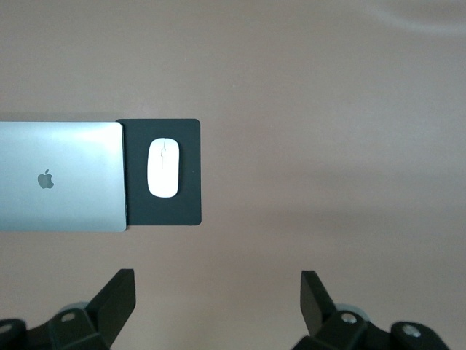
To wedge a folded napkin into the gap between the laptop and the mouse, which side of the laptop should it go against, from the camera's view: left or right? right
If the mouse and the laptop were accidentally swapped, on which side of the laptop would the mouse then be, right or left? left
